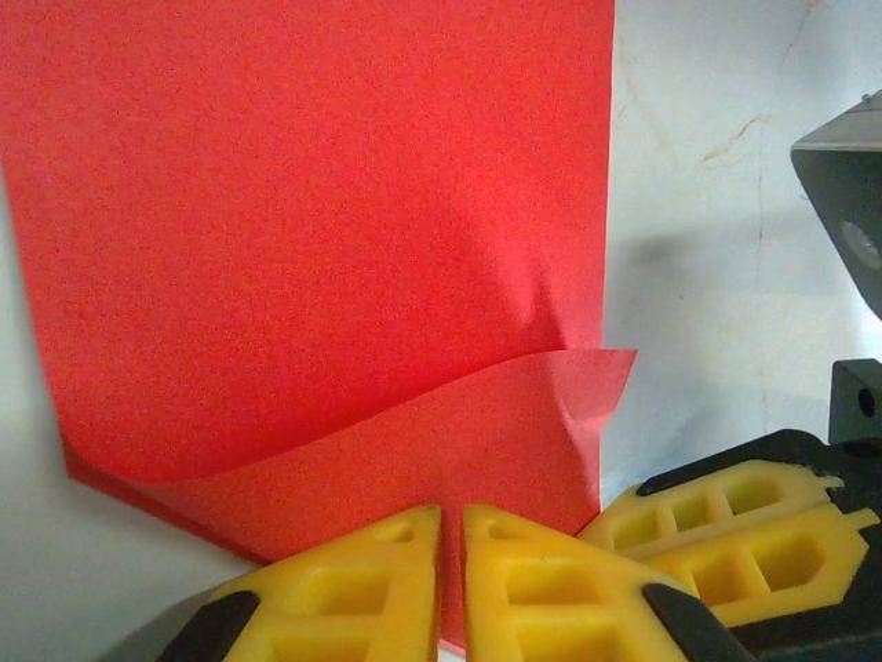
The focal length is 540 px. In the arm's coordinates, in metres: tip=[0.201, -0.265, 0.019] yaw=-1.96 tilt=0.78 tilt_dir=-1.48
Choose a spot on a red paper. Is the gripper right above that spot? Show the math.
Red paper: pixel (298, 214)
Spot straight below the gripper: (432, 522)
Error right in the image ≈ -0.024 m
Error up in the image ≈ 0.053 m
Image right, in the arm's axes = (cos(yaw), sin(yaw)) = (cos(-1.96), sin(-1.96)) = (-0.379, -0.925)
Image up, in the arm's axes = (-sin(yaw), cos(yaw)) = (0.925, -0.379)
Move = error right * image right + error up * image up = -0.024 * (-0.379, -0.925) + 0.053 * (0.925, -0.379) = (0.058, 0.002) m
Goal = tip + move = (0.201, -0.265) + (0.058, 0.002) = (0.259, -0.263) m
Distance to move = sqrt(0.058^2 + 0.002^2) = 0.058 m
Lined up (within 0.02 m)? 0.058 >= 0.02, so no
